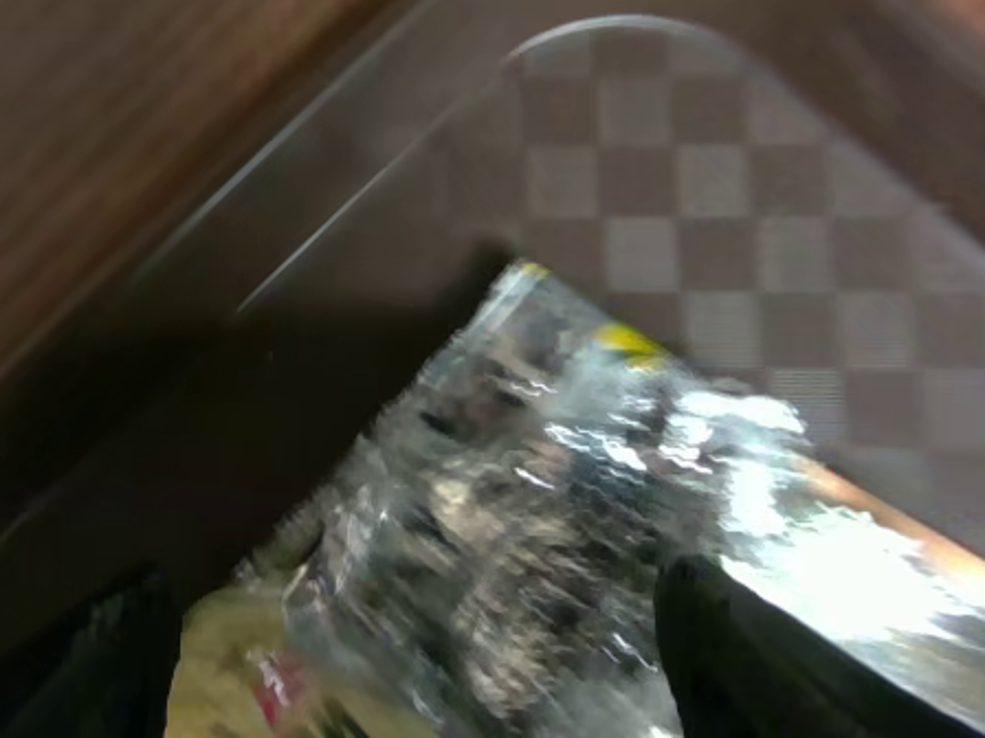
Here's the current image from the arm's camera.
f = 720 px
<question>Which way should you move, and how far in each direction, so you point directly at the wrapper near (546, 495)?</question>
<answer>right by 20 mm and up by 6 mm</answer>
<question>What's the forward offset of the wrapper near (546, 495) from the fingertips along the tool axis?
A. 25 mm
B. 14 mm
C. 45 mm</question>
<answer>B.</answer>
